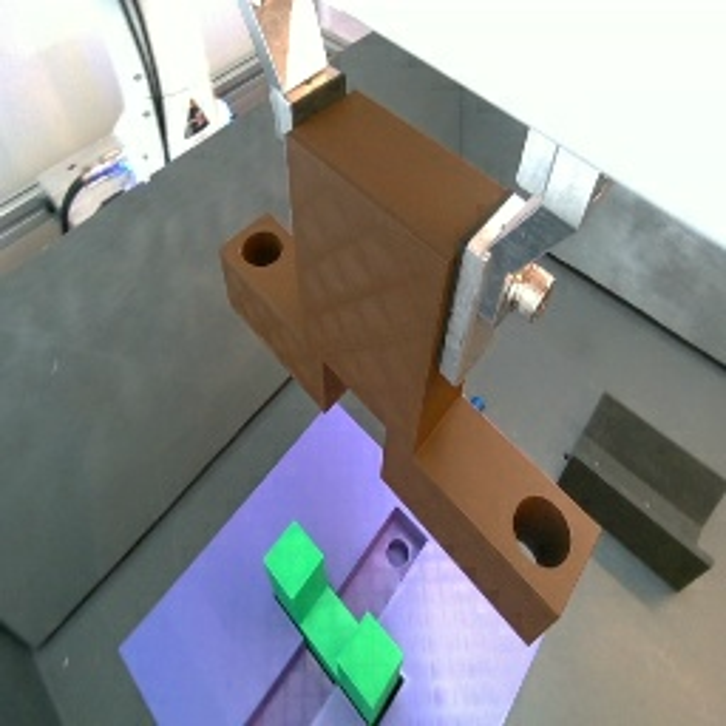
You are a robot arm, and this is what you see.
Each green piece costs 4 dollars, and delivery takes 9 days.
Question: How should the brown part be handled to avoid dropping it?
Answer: Grip it firmly by its flat sides.

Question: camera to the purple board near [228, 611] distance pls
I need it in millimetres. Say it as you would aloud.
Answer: three hundred thirty-nine millimetres

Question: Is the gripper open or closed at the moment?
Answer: The gripper is closed on an object.

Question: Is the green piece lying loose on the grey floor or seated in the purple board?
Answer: The green piece is seated in the purple board.

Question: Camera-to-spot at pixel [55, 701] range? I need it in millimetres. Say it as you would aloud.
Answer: three hundred fifty-nine millimetres

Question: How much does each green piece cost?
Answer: Each green piece costs 4 dollars.

